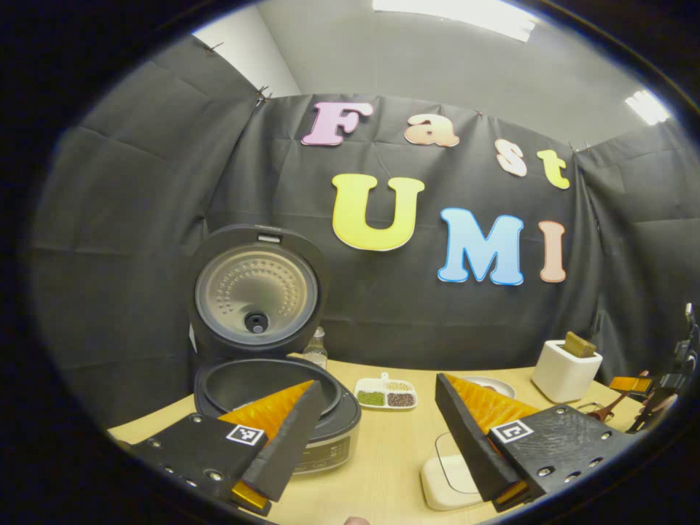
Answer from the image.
the spot at <377, 305> vs the spot at <238, 321> farther: The spot at <377, 305>.
camera-to-spot at <531, 319> distance: 777 mm.
depth to the spot at <473, 166>: 836 mm.
